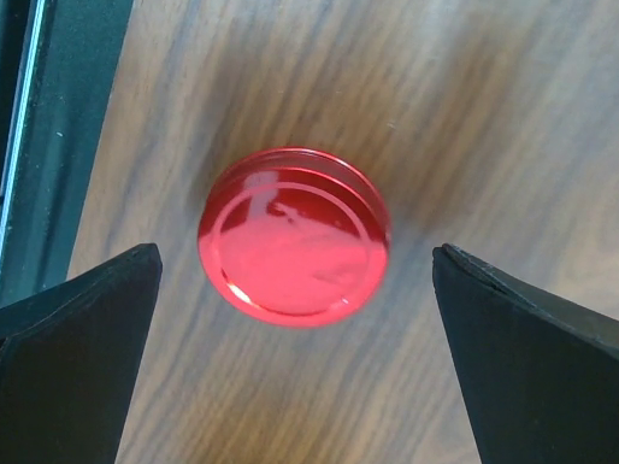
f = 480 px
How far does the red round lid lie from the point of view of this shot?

14.2 cm

